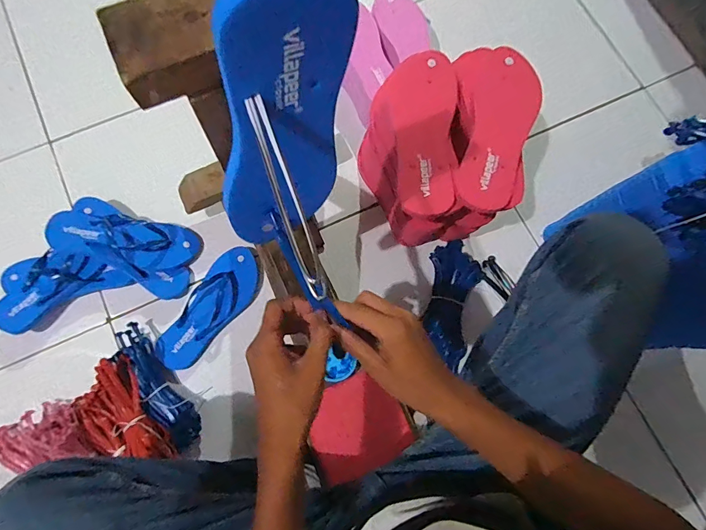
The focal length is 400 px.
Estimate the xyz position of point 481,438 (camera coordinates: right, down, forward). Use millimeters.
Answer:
(111, 153, 368)

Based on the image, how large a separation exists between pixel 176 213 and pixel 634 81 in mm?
997

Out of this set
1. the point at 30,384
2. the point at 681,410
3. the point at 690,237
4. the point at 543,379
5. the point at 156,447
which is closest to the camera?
the point at 543,379

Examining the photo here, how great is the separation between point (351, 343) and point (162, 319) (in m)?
0.47

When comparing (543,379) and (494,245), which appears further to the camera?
(494,245)

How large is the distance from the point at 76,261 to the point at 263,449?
0.53 meters

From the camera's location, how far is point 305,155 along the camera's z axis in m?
0.30

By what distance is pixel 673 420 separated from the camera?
2.428 feet

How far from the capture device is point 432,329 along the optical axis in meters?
0.70

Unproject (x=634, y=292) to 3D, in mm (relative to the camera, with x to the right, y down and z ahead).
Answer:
(275, 27, 428)

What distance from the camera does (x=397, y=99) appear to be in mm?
582

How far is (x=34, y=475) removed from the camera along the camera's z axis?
0.34 meters

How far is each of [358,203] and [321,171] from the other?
1.484 ft

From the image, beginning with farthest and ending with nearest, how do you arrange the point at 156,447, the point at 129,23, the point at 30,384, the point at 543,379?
1. the point at 30,384
2. the point at 156,447
3. the point at 543,379
4. the point at 129,23

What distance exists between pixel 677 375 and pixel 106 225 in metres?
1.03

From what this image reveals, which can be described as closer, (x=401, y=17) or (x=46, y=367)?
(x=46, y=367)

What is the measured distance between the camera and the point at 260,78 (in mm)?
221

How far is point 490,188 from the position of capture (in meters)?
0.55

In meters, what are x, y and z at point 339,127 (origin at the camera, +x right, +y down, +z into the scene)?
(-0.030, -0.277, 0.801)

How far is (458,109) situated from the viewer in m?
0.59

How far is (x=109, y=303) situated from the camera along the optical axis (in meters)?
0.69

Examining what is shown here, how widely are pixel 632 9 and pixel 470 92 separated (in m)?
0.64

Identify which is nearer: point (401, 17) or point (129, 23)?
point (129, 23)
